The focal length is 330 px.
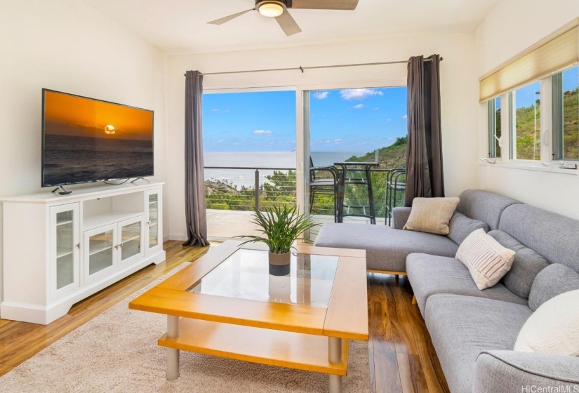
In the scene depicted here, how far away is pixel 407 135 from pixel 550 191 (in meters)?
1.73

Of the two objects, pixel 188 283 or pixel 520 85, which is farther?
pixel 520 85

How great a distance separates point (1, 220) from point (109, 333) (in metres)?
1.21

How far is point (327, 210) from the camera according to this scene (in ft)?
14.2

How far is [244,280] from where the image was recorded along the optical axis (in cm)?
208

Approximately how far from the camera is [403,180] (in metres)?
4.06

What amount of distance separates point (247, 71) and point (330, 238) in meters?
2.53

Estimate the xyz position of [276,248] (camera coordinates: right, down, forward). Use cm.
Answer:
(-8, 34, 216)

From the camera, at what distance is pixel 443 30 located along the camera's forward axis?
12.4 ft

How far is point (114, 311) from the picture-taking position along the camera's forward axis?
2.57 metres

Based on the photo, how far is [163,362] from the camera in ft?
6.35

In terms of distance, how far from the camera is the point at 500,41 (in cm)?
316

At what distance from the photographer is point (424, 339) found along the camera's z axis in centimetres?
218

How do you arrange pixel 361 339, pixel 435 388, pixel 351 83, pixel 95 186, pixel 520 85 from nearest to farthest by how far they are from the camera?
pixel 361 339, pixel 435 388, pixel 520 85, pixel 95 186, pixel 351 83

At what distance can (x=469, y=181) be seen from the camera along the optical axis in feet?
12.9

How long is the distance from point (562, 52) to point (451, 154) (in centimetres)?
180

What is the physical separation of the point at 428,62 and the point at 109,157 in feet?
11.6

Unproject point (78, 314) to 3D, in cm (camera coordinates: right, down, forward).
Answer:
(-160, 89, 254)

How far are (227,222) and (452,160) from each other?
10.9 feet

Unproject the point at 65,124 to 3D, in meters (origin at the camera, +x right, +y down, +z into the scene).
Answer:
(-1.83, -0.59, 2.73)

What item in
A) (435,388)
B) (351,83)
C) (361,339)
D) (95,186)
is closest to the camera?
(361,339)

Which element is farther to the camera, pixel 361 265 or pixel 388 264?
pixel 388 264

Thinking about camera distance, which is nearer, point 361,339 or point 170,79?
point 361,339
